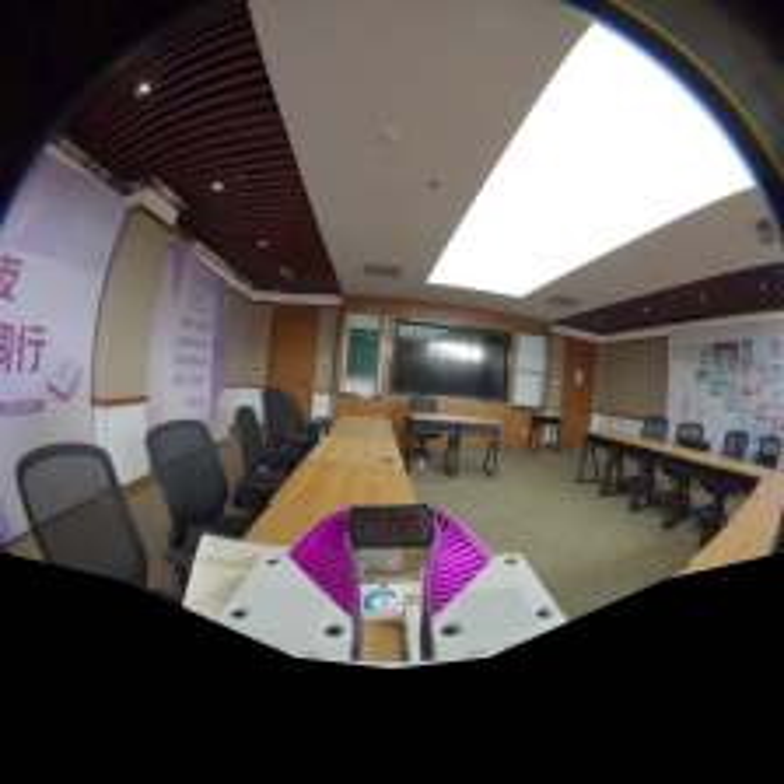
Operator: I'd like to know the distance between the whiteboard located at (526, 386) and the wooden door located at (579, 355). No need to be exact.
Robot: roughly 164 centimeters
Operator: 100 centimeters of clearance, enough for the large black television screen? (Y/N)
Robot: N
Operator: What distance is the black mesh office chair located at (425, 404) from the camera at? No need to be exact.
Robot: roughly 474 centimeters
